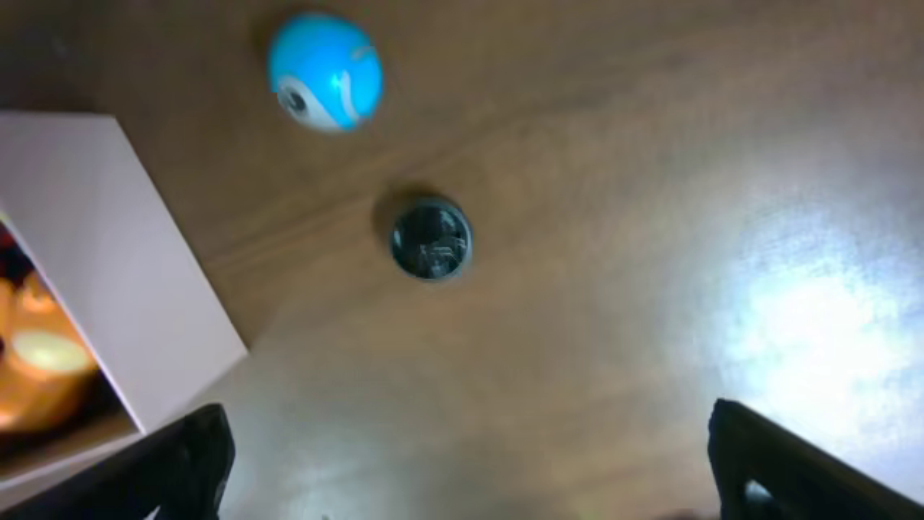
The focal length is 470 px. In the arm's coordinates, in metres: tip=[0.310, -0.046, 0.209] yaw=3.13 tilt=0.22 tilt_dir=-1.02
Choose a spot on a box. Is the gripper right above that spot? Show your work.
Box: pixel (88, 218)
Where the gripper would land: (499, 232)
Offset right in the image ≈ -0.233 m
Offset up in the image ≈ 0.013 m
Image right, in the arm's axes = (cos(yaw), sin(yaw)) = (cos(3.13), sin(3.13)) = (-1.000, 0.012)
Image up, in the arm's axes = (-sin(yaw), cos(yaw)) = (-0.012, -1.000)
Move = offset right × image right + offset up × image up = -0.233 × (-1.000, 0.012) + 0.013 × (-0.012, -1.000) = (0.233, -0.016) m
Target = tip + move = (0.310, -0.046) + (0.233, -0.016) = (0.543, -0.062) m
Length of the move = √(0.233² + (-0.016)²) = 0.234 m
Lined up (within 0.02 m)? 0.234 ≥ 0.02, so no
